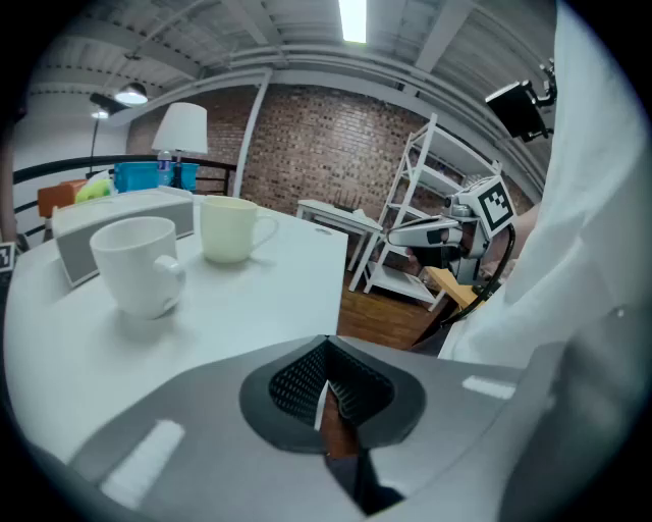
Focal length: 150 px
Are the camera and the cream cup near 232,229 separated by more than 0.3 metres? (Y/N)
N.
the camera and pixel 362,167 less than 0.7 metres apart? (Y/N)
N.
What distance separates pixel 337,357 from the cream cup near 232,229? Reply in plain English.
Pixel 337,357 and the cream cup near 232,229 are 0.2 metres apart.
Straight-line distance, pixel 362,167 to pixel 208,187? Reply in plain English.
The estimated distance from pixel 208,187 to pixel 362,167 is 2.4 metres.
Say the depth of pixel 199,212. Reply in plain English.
The distance from the camera to pixel 199,212 is 0.4 metres.
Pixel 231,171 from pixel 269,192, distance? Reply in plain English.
Taking depth into account, pixel 231,171 and pixel 269,192 are 0.7 metres apart.
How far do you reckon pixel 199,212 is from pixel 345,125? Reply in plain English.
Measured in 3D, the distance from pixel 199,212 to pixel 345,125 is 2.1 metres.
